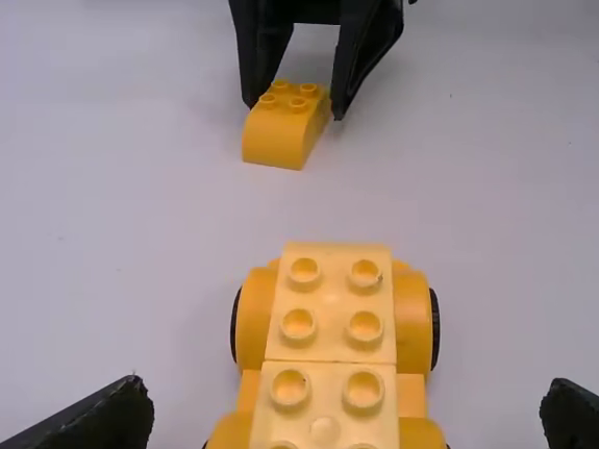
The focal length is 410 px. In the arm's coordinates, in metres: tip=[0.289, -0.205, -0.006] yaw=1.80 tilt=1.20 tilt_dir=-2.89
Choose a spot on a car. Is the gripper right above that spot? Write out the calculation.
Car: at (325, 313)
Where the gripper would land: (344, 401)
Offset right in the picture ≈ -0.005 m
Offset up in the picture ≈ 0.020 m
Picture right, in the arm's axes = (cos(yaw), sin(yaw)) = (cos(1.80), sin(1.80)) = (-0.227, 0.974)
Picture up, in the arm's axes = (-sin(yaw), cos(yaw)) = (-0.974, -0.227)
Move = offset right × picture right + offset up × picture up = -0.005 × (-0.227, 0.974) + 0.020 × (-0.974, -0.227) = (-0.018, -0.009) m
Target = tip + move = (0.289, -0.205) + (-0.018, -0.009) = (0.271, -0.214) m
Length of the move = √((-0.018)² + (-0.009)²) = 0.02012 m
Lined up (within 0.02 m)? 0.02012 ≥ 0.02, so no
